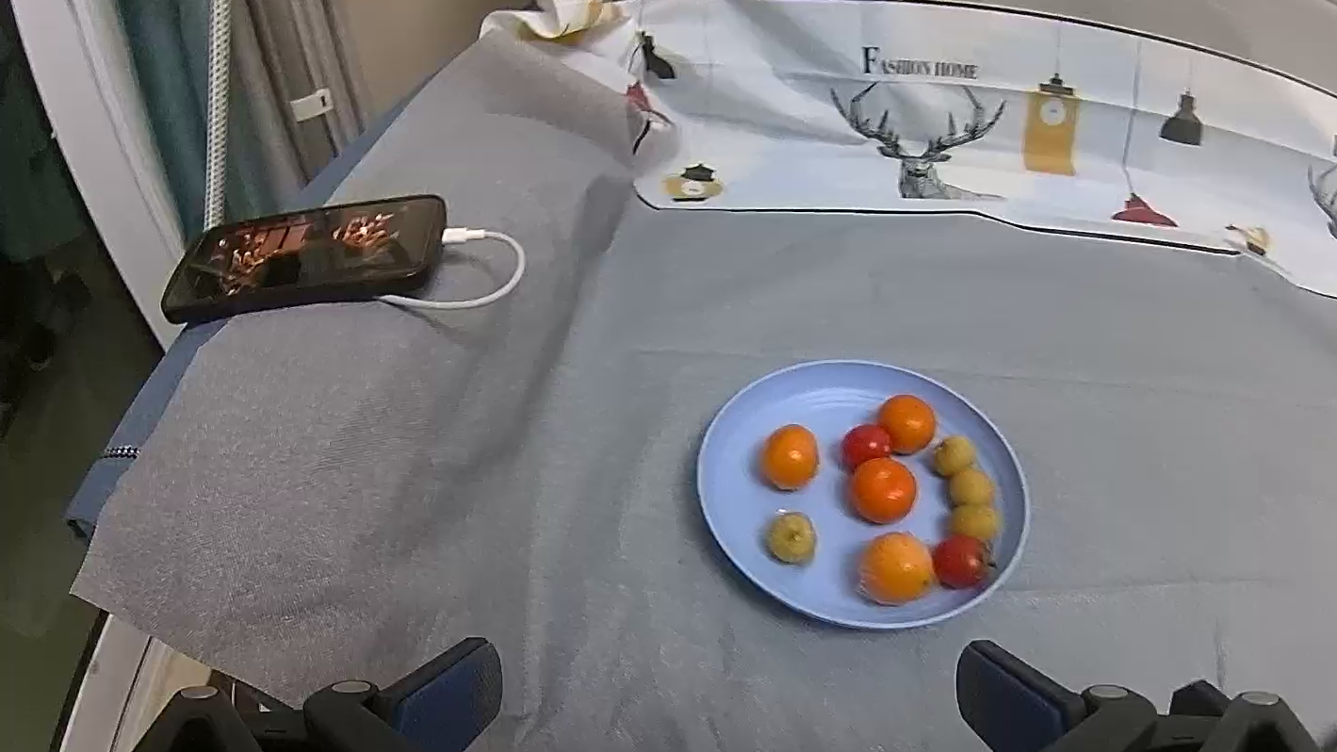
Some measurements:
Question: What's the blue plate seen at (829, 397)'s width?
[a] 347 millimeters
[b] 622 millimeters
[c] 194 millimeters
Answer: [c]

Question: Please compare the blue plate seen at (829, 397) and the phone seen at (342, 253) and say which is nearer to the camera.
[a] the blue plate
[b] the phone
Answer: [b]

